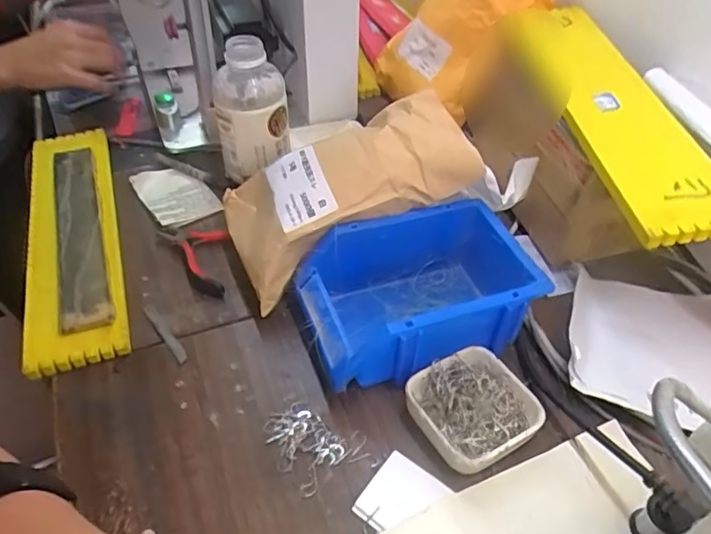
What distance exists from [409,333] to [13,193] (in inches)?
25.36

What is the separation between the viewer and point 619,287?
522 millimetres

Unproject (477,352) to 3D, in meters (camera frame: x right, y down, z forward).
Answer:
(0.097, 0.068, 0.450)

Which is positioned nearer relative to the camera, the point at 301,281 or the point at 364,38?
the point at 301,281

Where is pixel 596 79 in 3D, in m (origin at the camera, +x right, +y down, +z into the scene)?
(0.220, -0.172, 0.517)

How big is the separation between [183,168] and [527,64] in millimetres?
410

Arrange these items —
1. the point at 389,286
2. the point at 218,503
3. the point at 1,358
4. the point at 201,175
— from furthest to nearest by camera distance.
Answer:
1. the point at 1,358
2. the point at 201,175
3. the point at 389,286
4. the point at 218,503

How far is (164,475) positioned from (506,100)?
519 mm

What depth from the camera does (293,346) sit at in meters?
0.49

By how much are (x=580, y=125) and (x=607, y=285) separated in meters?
0.15

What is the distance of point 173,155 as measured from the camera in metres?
0.67

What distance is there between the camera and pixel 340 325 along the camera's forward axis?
1.457ft

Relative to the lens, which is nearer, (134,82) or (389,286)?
(389,286)

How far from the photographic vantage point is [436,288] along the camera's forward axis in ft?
1.78

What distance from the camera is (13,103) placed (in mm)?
788

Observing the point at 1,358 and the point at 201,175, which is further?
the point at 1,358

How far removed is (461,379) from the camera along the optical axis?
431 mm

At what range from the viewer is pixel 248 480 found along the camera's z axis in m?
0.40

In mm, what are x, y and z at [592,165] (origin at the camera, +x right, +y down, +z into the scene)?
(194, -83, 465)

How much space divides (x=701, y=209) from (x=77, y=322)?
1.618 feet

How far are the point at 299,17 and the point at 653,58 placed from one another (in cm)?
39.5

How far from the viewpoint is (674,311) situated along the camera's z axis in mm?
504

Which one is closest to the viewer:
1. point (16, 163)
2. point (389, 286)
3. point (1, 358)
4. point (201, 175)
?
point (389, 286)
